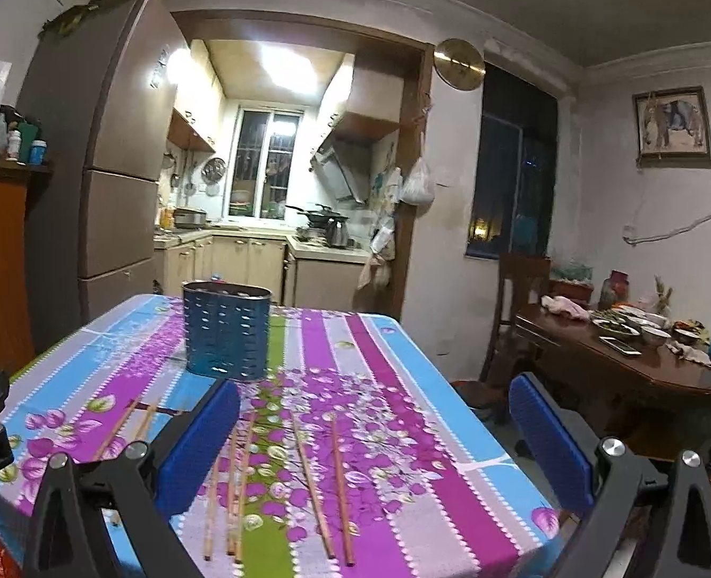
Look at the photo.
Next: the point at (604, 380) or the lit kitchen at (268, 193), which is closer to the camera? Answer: the point at (604, 380)
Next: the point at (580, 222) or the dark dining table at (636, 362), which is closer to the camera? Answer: the dark dining table at (636, 362)
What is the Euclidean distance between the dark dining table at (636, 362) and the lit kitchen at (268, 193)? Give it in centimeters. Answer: 376.1 cm
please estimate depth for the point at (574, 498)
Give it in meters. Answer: 0.057 m
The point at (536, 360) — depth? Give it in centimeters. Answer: 116.6 cm
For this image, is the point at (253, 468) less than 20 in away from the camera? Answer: yes
